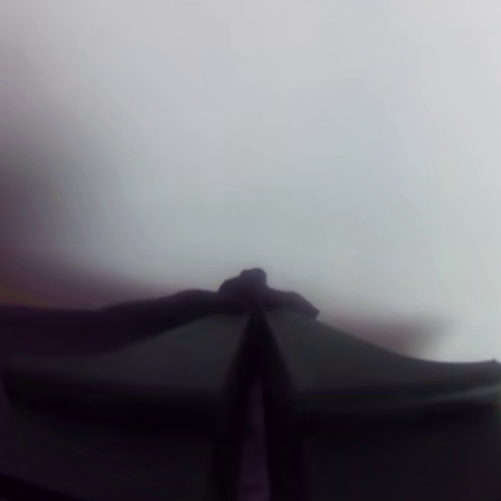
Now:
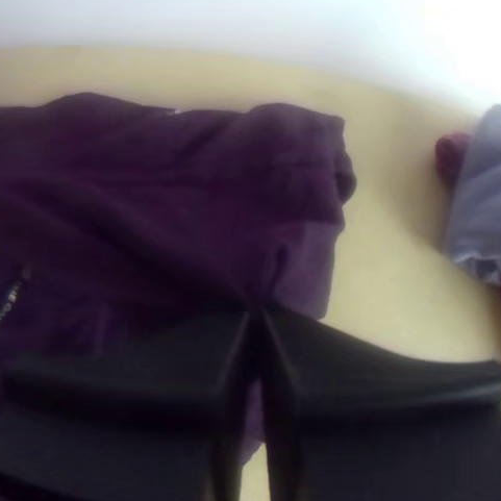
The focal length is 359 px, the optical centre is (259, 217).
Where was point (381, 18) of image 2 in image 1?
[350, 269]
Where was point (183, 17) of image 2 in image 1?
[157, 267]
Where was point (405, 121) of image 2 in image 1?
hidden
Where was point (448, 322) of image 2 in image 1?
out of view
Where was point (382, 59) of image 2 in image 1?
[355, 300]
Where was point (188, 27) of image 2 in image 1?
[163, 276]
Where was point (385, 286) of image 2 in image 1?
out of view
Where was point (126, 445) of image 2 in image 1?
on the gripper
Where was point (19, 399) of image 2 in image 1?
on the gripper
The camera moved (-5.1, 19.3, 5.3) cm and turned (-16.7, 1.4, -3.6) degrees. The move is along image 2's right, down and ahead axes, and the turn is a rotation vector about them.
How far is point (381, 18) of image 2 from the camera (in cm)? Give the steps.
Same point in image 1: (350, 269)
Lens distortion: too large to triangulate
Depth ~ 37.7 cm
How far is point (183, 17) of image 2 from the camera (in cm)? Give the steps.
Same point in image 1: (157, 267)
Lens distortion: too large to triangulate
Depth ~ 42.7 cm
